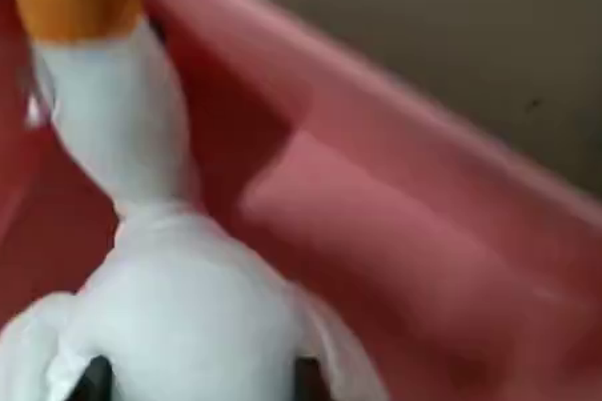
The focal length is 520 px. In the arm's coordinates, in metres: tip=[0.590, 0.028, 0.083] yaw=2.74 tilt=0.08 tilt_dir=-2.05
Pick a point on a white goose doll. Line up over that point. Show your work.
White goose doll: pixel (161, 340)
Going straight down, the gripper lands at: (207, 377)
Gap right in the image ≈ -0.010 m
Gap up in the image ≈ 0.019 m
Image right, in the arm's axes = (cos(yaw), sin(yaw)) = (cos(2.74), sin(2.74)) = (-0.920, 0.391)
Image up, in the arm's axes = (-sin(yaw), cos(yaw)) = (-0.391, -0.920)
Move = gap right · image right + gap up · image up = -0.010 · (-0.920, 0.391) + 0.019 · (-0.391, -0.920) = (0.002, -0.021) m
Target = tip + move = (0.590, 0.028) + (0.002, -0.021) = (0.592, 0.007) m
Length of the move = √(0.002² + (-0.021)²) = 0.021 m
Lined up before moving (within 0.02 m)? 0.021 ≥ 0.02, so no
